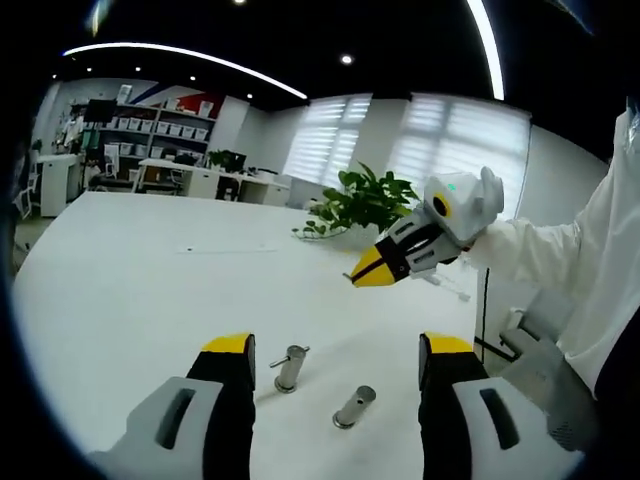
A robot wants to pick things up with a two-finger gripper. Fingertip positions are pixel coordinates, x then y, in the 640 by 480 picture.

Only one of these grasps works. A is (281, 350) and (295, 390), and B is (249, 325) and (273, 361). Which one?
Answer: A

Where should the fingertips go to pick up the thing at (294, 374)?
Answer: [[278, 349], [309, 388]]

